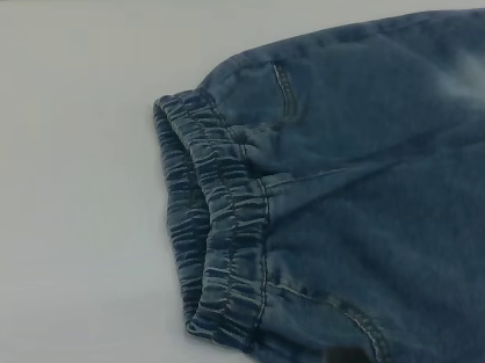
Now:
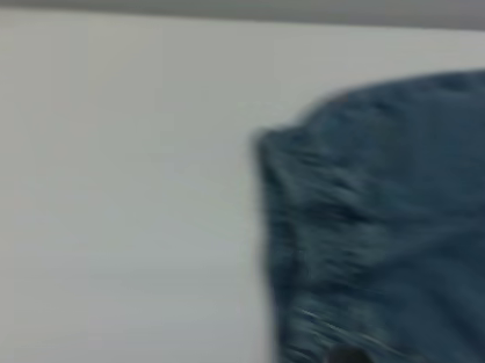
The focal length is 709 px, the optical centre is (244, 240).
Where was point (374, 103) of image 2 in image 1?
[271, 60]
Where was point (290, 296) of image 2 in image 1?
[199, 255]
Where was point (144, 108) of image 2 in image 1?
[35, 86]
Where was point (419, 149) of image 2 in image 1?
[320, 99]
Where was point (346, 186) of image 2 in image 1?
[248, 141]
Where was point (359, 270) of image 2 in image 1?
[266, 222]
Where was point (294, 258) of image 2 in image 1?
[197, 216]
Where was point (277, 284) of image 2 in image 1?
[184, 245]
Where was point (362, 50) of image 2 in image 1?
[258, 12]
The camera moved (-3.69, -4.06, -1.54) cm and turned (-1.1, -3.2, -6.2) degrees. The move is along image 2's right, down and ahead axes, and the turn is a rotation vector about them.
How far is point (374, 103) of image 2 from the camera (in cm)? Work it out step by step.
Same point in image 1: (271, 60)
Lens distortion: small
With the camera's turn undone = (271, 60) rotated by (1.1, 3.2, 6.2) degrees = (331, 51)
Shift in y = 51 - 103 = -52 px
Pixels from centre = 51 - 240 = -189 px
Depth = (focal length · move down - pixels from centre · move ahead) / shift = (709 · (-4.06) - (-189) · (-1.54)) / (-52) = (-2878.54 - 291.06) / (-52) = -3169.6 / (-52) = 61.0 cm
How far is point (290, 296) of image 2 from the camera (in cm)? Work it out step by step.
Same point in image 1: (199, 255)
Lens distortion: small
With the camera's turn undone = (199, 255) rotated by (1.1, 3.2, 6.2) degrees = (238, 239)
Shift in y = 239 - 296 = -57 px
Pixels from centre = 239 - 240 = -1 px
Depth = (focal length · move down - pixels from centre · move ahead) / shift = (709 · (-4.06) - (-1) · (-1.54)) / (-57) = (-2878.54 - 1.54) / (-57) = -2880.08 / (-57) = 50.5 cm
